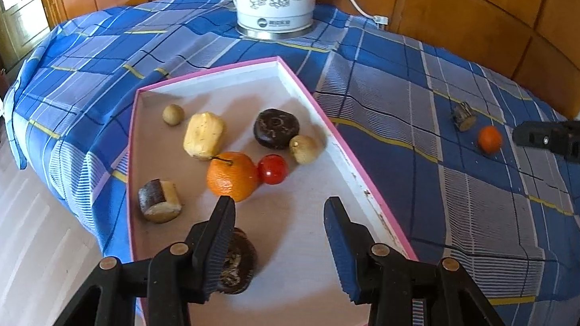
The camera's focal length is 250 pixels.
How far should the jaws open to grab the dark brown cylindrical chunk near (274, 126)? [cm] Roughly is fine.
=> ~4 centimeters
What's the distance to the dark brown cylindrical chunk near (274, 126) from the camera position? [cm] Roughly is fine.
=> ~23 centimeters
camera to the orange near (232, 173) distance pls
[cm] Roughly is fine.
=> ~18 centimeters
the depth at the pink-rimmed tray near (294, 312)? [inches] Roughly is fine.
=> ~6 inches
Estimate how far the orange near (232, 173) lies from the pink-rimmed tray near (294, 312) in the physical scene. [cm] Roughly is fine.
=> ~11 centimeters
